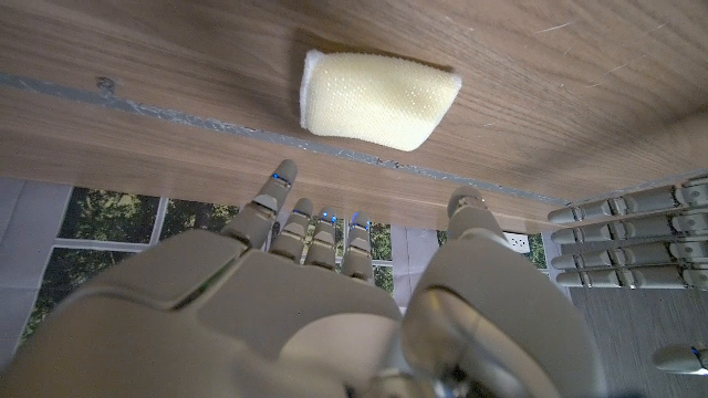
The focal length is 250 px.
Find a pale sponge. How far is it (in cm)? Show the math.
Pixel: (377, 98)
Endpoints: (301, 86), (445, 112)
Apparent size = √((445 − 301)² + (112 − 86)²) = 146 px
Actual size ≈ 10.5 cm
Distance from the camera = focal length × actual size ÷ apparent size = 250 × 10.5 ÷ 146 = 18.0 cm
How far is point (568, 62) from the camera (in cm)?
16.6
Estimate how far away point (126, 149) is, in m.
0.28
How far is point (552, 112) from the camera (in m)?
0.21
